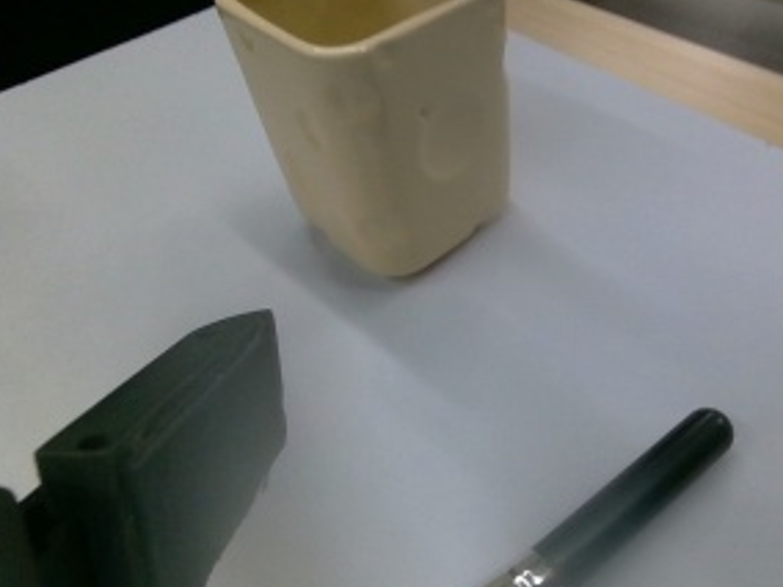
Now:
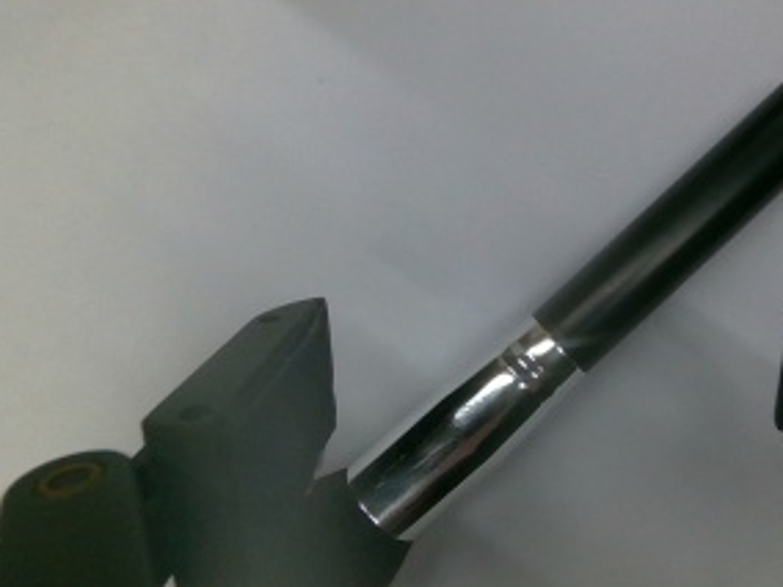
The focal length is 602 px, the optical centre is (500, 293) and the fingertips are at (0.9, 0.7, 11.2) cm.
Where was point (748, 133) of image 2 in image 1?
[667, 441]
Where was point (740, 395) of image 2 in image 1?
out of view
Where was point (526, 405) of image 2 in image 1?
out of view
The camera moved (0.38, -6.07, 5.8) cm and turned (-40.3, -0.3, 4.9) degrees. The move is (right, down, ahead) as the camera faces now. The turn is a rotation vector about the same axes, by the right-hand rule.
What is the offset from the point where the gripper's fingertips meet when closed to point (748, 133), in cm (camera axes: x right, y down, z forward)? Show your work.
In image 1: (667, 441)
Lens distortion: small
Without the rotation = (667, 441) rotated by (40.3, 0.3, -4.9) degrees = (680, -24)
Shift in y = -24 − 133 = -157 px
Pixels from centre = -24 − 293 = -317 px
Depth = (focal length × move down − pixels from centre × move ahead) ÷ shift = (602 × (-6.07) − (-317) × 5.8) ÷ (-157) = (-3654.14 − (-1838.6)) ÷ (-157) = -1815.54 ÷ (-157) = 11.6 cm
Right of the camera = (x − centre x) × depth ÷ focal length = (748 − 500) × 11.6 ÷ 602 = 4.8 cm
Down from the camera = (y − centre y) × depth ÷ focal length = (133 − 293) × 11.6 ÷ 602 = -3.1 cm
From the fingertips = (right, down, depth) − fingertips = (4.8, -3.1, 11.6) − (0.9, 0.7, 11.2) = (3.9, -3.8, 0.4) cm
Would closing now pinch that exact spot? no
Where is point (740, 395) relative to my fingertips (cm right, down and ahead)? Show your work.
In image 1: out of view, so can't triangulate
Estimated depth ≈ 13.1 cm
Right of the camera = (x − centre x) × depth ÷ focal length = (740 − 500) × 13.1 ÷ 602 = 5.2 cm
Down from the camera = (y − centre y) × depth ÷ focal length = (395 − 293) × 13.1 ÷ 602 = 2.2 cm
From the fingertips = (right, down, depth) − fingertips = (5.2, 2.2, 13.1) − (0.9, 0.7, 11.2) = (4.3, 1.5, 1.9) cm
Would closing now pinch that exact spot? no
